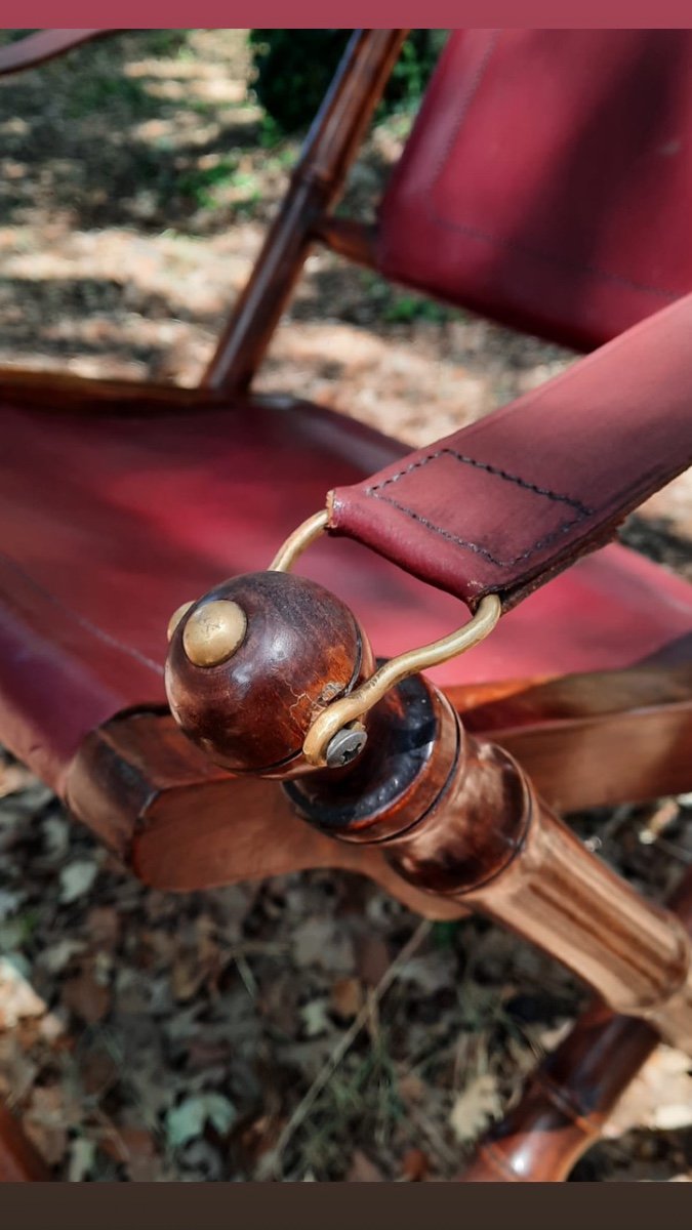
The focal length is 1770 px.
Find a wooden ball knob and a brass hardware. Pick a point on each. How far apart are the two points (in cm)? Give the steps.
Wooden ball knob: at (262, 668), depth ≈ 37.2 cm
Brass hardware: at (385, 670), depth ≈ 38.4 cm
Offset in the image plane ≈ 2.6 cm
Depth offset = 38.4 - 37.2 = 1.2 cm
Total distance = √(offset in the image plane² + depth offset²) = √(2.6² + 1.2²) = 2.9 cm
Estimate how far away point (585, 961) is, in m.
0.47
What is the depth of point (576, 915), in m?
0.46
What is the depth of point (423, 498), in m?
0.41
